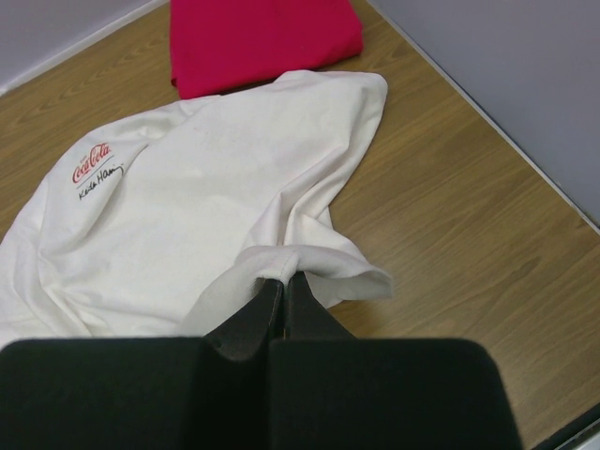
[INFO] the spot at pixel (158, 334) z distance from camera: 0.38 m
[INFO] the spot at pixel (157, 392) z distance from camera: 0.03 m
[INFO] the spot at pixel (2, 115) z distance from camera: 0.52 m
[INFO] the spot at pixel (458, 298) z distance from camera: 0.35 m
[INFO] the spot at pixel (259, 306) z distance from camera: 0.10 m
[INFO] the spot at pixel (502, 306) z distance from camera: 0.34 m
